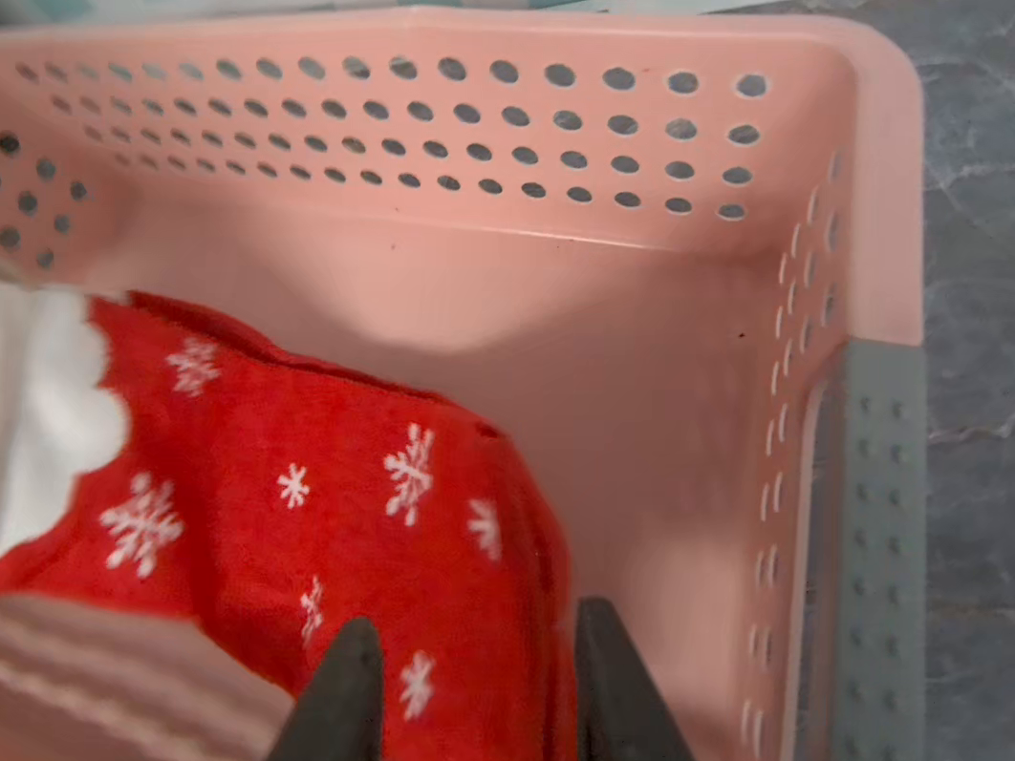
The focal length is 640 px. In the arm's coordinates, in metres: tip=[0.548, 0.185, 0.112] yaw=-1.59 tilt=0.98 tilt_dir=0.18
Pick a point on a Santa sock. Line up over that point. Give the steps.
Santa sock: pixel (185, 474)
Where the gripper would land: (567, 670)
Offset right in the image ≈ -0.109 m
Offset up in the image ≈ 0.049 m
Image right, in the arm's axes = (cos(yaw), sin(yaw)) = (cos(-1.59), sin(-1.59)) = (-0.019, -1.000)
Image up, in the arm's axes = (-sin(yaw), cos(yaw)) = (1.000, -0.019)
Move = offset right × image right + offset up × image up = -0.109 × (-0.019, -1.000) + 0.049 × (1.000, -0.019) = (0.051, 0.108) m
New position = tip + move = (0.548, 0.185) + (0.051, 0.108) = (0.599, 0.293) m
Distance to move = √(0.051² + 0.108²) = 0.119 m
Lined up before moving (within 0.02 m)? 0.119 ≥ 0.02, so no
